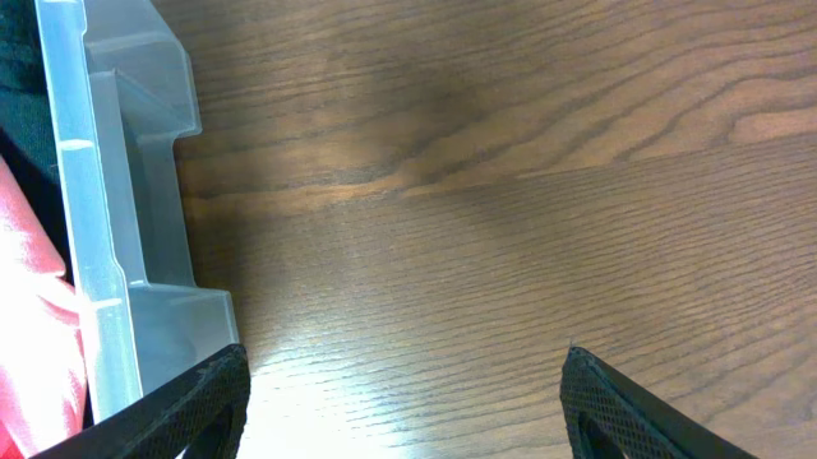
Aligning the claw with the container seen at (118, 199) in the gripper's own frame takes 96 mm to the left and 23 mm up.
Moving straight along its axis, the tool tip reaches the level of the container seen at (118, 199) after 56 mm.
